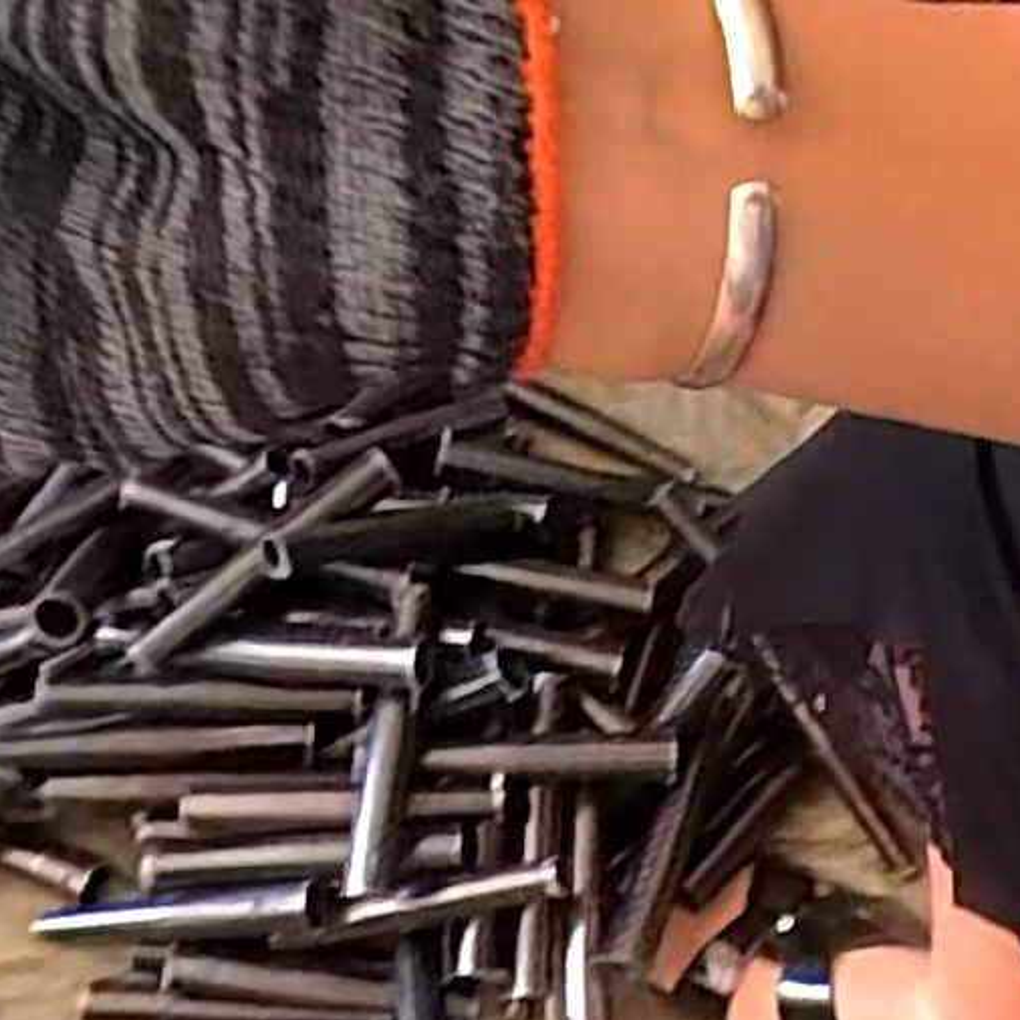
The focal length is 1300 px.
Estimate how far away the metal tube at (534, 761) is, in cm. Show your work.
Opposite edges: (420, 757), (678, 757)
Real size ≈ 12.3 cm
Size in pixels = 678 - 420 = 258 px
Distance = focal length × real size / size in pixels = 1300 × 12.3 / 258 = 62.0 cm
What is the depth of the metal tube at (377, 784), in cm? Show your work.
Opposite edges: (396, 695), (364, 896)
Real size ≈ 9.2 cm
Size in pixels = √((396 - 364)² + (896 - 695)²) = 204 px
Distance = focal length × real size / size in pixels = 1300 × 9.2 / 204 = 58.6 cm
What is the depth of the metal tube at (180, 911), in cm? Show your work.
Opposite edges: (31, 933), (330, 904)
Real size ≈ 14.5 cm
Size in pixels = √((330 - 31)² + (933 - 904)²) = 300 px
Distance = focal length × real size / size in pixels = 1300 × 14.5 / 300 = 62.8 cm
